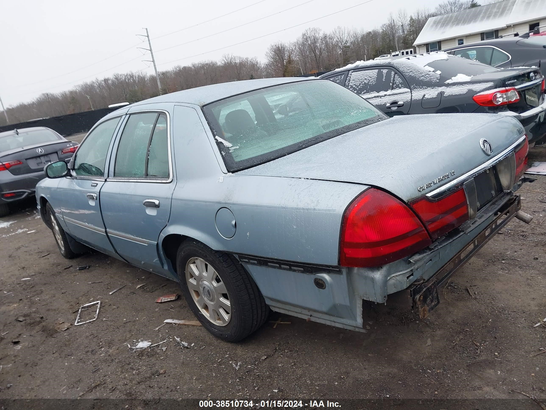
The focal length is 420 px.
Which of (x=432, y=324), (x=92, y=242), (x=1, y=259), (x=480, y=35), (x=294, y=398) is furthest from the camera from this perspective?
(x=480, y=35)

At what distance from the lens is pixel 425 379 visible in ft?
7.44

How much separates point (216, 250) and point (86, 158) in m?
2.36

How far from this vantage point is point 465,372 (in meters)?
2.27

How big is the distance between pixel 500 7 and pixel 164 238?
54.8m

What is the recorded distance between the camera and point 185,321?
334 cm

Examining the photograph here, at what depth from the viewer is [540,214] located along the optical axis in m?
4.20

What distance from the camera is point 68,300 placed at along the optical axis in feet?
13.6

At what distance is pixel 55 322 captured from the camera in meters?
3.72

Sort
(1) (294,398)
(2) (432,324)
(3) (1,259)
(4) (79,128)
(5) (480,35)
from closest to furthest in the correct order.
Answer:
1. (1) (294,398)
2. (2) (432,324)
3. (3) (1,259)
4. (4) (79,128)
5. (5) (480,35)

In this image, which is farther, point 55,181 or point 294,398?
point 55,181

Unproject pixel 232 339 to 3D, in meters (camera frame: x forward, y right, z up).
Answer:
(2.83, -0.27, -0.91)

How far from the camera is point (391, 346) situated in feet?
8.52

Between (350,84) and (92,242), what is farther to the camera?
(350,84)

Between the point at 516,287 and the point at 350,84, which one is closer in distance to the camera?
the point at 516,287

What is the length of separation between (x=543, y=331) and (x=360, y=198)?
61.6 inches

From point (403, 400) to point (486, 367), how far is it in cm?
53

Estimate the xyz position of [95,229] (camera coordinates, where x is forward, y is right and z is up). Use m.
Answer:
(3.98, -1.69, -0.23)

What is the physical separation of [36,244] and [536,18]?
4910 centimetres

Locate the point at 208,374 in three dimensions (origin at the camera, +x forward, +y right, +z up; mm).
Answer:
(2646, -410, -1067)

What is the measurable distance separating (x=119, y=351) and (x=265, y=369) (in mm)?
1195

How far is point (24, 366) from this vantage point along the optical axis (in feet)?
10.2

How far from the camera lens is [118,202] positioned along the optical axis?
11.1 ft
